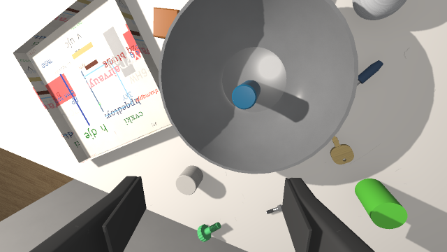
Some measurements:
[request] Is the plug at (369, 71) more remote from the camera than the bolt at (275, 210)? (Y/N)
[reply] N
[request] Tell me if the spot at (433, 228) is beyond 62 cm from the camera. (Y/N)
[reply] N
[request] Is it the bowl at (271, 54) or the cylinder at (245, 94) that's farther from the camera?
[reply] The farther one is the bowl.
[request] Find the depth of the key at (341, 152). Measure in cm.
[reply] Maybe 24.9 cm.
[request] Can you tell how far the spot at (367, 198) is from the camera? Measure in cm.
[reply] Looks like 23.0 cm.
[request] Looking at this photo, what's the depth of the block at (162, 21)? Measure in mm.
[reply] Close to 228 mm.
